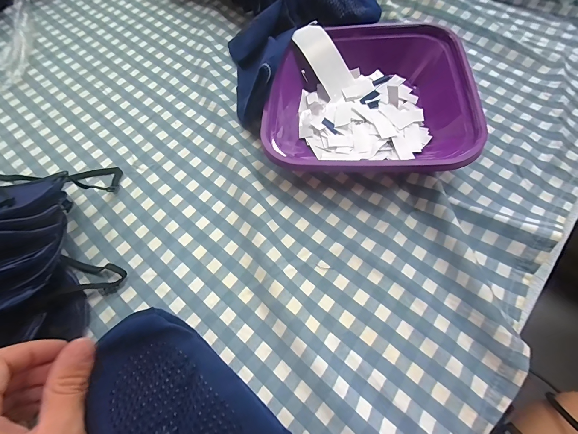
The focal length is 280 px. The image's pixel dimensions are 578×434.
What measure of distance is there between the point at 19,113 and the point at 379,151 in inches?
15.95

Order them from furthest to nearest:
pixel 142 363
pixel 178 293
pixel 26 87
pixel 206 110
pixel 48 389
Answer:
pixel 26 87, pixel 206 110, pixel 178 293, pixel 142 363, pixel 48 389

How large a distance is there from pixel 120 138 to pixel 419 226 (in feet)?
1.02

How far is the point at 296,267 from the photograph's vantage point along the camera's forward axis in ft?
0.74

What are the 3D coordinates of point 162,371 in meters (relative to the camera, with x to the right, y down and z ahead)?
(-0.086, 0.105, 0.191)

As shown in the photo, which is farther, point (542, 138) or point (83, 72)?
point (83, 72)

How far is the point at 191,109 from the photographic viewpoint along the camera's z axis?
31.4cm

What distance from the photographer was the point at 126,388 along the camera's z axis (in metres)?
0.19

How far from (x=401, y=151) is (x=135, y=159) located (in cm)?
26.1

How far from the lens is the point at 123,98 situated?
329mm

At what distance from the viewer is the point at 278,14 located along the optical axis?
30.0 cm

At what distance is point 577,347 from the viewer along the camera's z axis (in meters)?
0.94

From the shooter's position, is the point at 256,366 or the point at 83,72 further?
the point at 83,72

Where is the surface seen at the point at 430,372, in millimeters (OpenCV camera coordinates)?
(96, 106, 191)

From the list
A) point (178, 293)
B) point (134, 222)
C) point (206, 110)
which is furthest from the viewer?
point (206, 110)

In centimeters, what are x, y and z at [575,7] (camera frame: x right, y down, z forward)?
(34.9, -25.5, 34.3)

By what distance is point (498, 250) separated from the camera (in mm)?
224

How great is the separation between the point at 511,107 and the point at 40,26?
0.61 meters

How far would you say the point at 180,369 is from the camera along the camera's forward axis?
191 mm

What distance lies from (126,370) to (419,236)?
24.2 centimetres

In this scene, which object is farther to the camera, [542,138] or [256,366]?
[542,138]

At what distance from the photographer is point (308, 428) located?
7.13 inches

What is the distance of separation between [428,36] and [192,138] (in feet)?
0.86
